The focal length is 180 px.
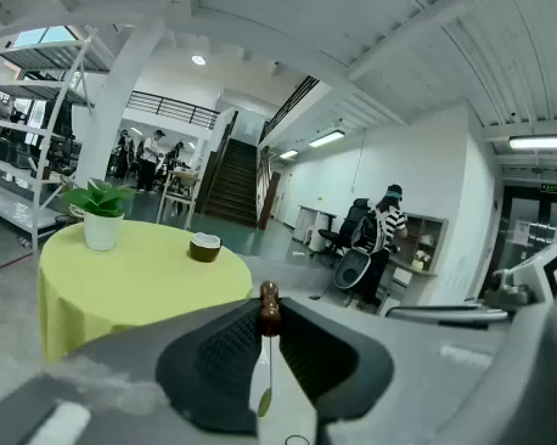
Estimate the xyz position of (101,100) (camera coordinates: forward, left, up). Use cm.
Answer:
(105.5, 168.7, 114.0)

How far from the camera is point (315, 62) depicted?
1.616 meters

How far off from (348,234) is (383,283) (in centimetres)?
101.8

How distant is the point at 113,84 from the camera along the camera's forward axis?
107.0 cm

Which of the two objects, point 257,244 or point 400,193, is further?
point 257,244

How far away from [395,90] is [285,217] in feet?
12.612

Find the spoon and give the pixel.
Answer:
(270, 321)

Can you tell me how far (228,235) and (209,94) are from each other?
17.912 ft

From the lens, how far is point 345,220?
2913 mm

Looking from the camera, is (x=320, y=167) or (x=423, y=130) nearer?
(x=423, y=130)

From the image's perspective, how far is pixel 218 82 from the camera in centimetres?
501.3

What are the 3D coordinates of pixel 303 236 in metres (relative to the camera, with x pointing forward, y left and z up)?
(3.639, -0.494, -0.280)

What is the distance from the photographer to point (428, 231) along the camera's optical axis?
71.24 inches

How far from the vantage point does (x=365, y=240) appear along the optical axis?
207.3 centimetres

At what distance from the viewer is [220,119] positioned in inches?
129.68

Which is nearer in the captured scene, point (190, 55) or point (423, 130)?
point (423, 130)

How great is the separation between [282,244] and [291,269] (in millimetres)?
805

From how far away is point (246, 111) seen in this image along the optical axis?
554.5 cm
